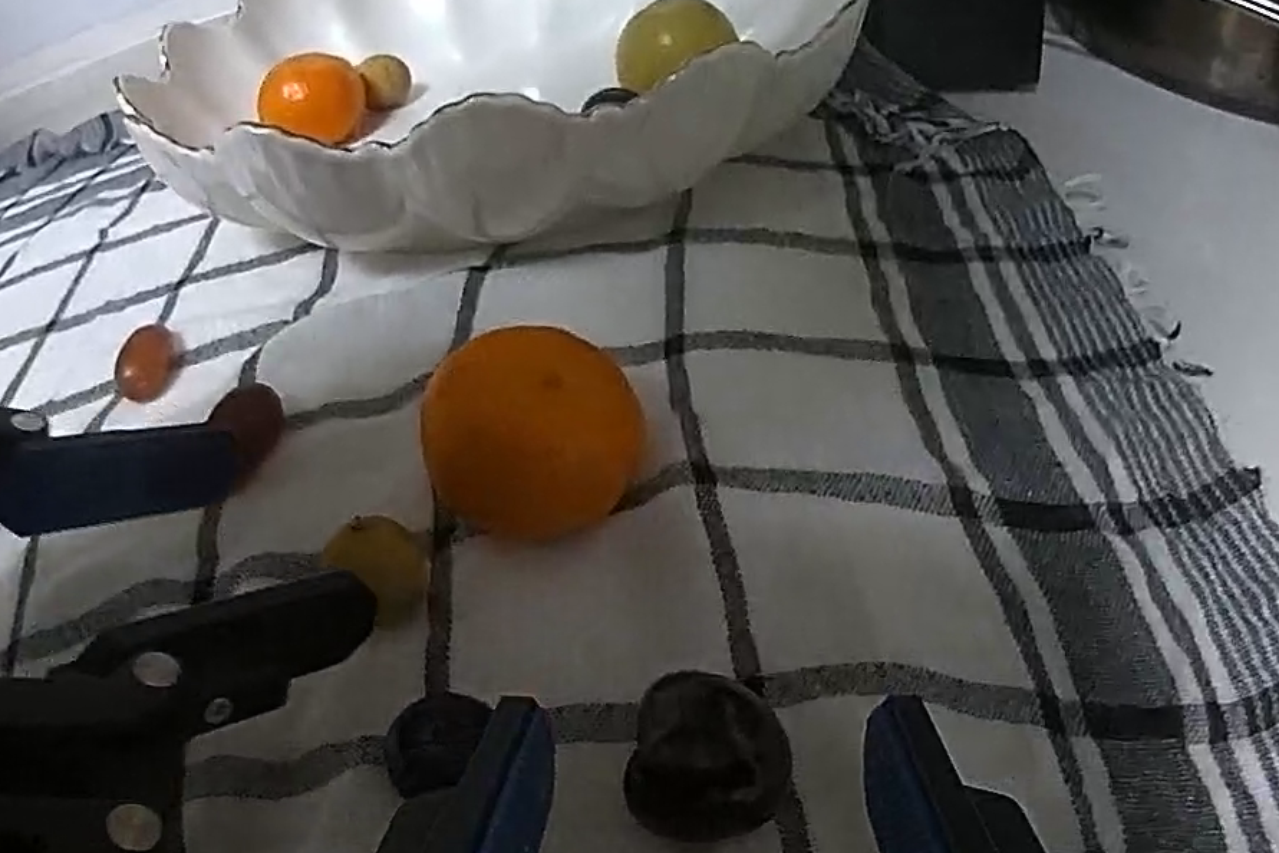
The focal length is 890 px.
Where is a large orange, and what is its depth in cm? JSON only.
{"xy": [531, 431], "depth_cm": 16.6}
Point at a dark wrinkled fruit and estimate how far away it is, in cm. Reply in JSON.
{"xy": [709, 774], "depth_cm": 12.9}
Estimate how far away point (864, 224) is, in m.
0.268
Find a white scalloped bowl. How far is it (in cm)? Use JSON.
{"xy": [352, 194], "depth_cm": 20.9}
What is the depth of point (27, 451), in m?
0.122
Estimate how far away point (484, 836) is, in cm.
8.7
